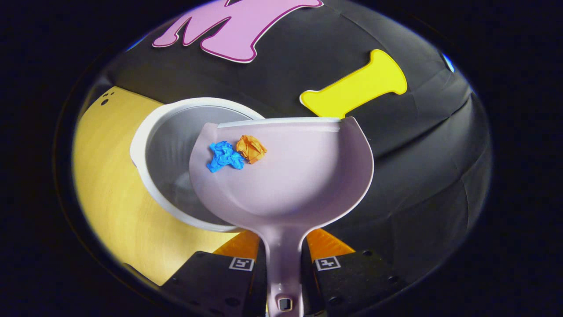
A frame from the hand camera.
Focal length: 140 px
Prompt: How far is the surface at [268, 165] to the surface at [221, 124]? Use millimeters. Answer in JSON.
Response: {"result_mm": 96}

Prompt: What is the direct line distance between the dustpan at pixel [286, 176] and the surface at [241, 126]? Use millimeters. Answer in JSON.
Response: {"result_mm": 94}

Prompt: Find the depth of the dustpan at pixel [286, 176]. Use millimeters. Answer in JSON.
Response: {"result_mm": 159}

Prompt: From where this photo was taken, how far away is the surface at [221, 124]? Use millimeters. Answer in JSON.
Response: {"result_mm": 178}

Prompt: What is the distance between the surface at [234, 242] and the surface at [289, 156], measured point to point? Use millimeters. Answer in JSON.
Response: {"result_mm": 121}

